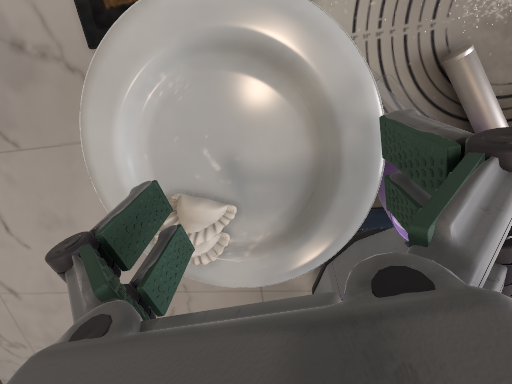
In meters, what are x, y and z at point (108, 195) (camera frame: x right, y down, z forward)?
(-0.159, 0.004, 0.260)

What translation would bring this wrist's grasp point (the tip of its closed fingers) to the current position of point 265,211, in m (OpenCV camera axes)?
(0.002, 0.020, 0.131)

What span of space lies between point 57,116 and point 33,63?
0.518 feet

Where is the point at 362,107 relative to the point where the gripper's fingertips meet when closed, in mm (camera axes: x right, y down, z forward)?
(79, -70, 68)

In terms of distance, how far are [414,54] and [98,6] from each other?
0.800 meters

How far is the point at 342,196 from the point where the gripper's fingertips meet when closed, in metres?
0.121

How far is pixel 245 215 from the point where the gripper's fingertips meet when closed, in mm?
139

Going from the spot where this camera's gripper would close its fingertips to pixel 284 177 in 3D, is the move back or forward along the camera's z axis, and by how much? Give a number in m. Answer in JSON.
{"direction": "forward", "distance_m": 0.115}

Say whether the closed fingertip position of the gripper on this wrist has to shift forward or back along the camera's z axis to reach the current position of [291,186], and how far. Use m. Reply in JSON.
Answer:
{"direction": "forward", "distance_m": 0.117}

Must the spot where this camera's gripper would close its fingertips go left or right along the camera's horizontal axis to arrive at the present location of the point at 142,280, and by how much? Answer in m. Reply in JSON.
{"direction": "left", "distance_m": 0.058}

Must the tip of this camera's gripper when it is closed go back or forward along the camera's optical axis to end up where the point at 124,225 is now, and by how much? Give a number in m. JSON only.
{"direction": "back", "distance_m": 0.028}

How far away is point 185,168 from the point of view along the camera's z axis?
255mm

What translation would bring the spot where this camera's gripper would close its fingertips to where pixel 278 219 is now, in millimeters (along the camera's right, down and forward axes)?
(16, 29, 132)

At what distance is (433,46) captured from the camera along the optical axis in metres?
0.248

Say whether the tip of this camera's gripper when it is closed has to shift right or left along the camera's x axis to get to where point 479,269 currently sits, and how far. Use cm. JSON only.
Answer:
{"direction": "right", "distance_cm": 3.0}

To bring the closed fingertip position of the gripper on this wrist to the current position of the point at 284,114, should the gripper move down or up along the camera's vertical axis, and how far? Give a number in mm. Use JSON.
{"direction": "up", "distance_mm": 73}

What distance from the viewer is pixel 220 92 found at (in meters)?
0.224

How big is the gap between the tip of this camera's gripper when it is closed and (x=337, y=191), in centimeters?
11.8

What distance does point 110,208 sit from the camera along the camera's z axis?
0.870 feet

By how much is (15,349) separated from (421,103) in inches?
78.52
